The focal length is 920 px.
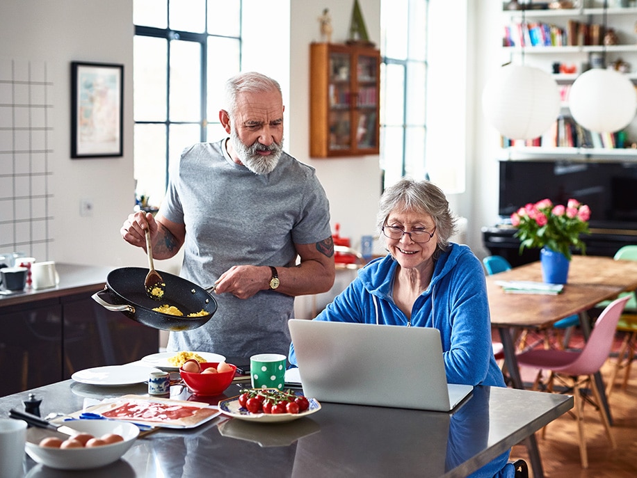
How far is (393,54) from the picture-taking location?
8.06 m

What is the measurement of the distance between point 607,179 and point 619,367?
2.38 metres

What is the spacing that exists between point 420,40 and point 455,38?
34cm

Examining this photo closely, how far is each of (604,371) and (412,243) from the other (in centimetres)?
420

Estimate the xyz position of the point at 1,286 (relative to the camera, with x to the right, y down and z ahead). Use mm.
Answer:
(-1293, 193, 3749)

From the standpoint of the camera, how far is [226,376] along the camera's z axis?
2231 mm

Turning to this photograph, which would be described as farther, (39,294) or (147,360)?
(39,294)

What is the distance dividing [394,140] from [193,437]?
650cm

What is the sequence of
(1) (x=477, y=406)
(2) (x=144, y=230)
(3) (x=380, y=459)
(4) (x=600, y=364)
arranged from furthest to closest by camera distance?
(4) (x=600, y=364) > (2) (x=144, y=230) > (1) (x=477, y=406) > (3) (x=380, y=459)

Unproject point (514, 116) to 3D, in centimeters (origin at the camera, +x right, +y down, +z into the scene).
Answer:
(107, -67, 504)

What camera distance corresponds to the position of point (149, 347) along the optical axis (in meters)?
4.29

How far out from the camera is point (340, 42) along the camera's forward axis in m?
6.70

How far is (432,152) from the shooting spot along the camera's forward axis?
883cm

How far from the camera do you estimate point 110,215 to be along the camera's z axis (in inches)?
190

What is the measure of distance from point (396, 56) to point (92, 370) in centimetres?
617

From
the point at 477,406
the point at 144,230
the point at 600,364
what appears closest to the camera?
the point at 477,406

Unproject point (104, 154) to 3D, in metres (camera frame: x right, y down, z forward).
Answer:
(-1.10, -0.44, 4.74)

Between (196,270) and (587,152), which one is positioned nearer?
(196,270)

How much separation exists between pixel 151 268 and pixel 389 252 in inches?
26.2

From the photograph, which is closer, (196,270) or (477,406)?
(477,406)

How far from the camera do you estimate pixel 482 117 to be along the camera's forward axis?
873cm

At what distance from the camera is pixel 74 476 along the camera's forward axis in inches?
66.4

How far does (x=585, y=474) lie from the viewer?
13.9 ft
